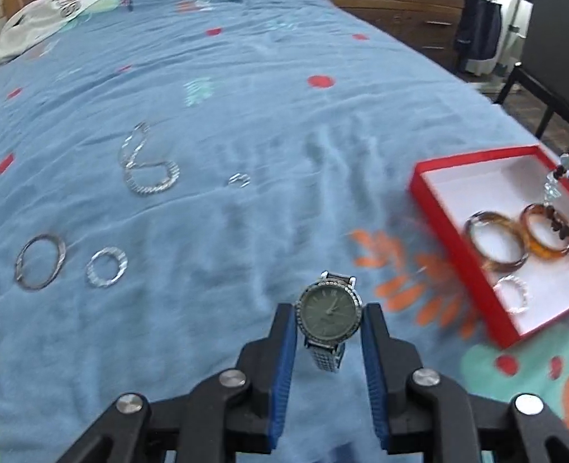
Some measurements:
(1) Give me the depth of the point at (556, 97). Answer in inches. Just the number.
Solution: 29.9
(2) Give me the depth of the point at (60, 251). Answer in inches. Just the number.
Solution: 12.3
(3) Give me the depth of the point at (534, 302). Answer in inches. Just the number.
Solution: 10.2
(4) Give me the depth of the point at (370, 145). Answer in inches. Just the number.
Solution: 16.0
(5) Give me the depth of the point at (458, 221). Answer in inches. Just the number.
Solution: 12.8
